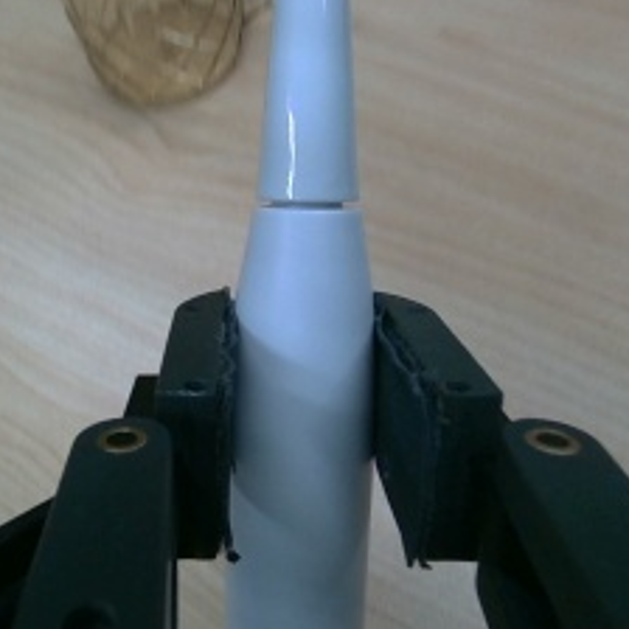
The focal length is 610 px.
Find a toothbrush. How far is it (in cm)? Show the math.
Location: (301, 408)
Opposite edges: (237, 301), (371, 305)
Size in the image = sqrt((371 - 237)**2 + (305 - 301)**2) = 134 px
True size ~ 2.0 cm
Depth = focal length * true size / size in the image = 610 * 2.0 / 134 = 9.1 cm
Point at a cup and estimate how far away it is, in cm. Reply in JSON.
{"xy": [158, 15], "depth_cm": 22.8}
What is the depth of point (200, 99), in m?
0.262
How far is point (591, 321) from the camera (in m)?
0.197
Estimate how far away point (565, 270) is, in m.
0.205
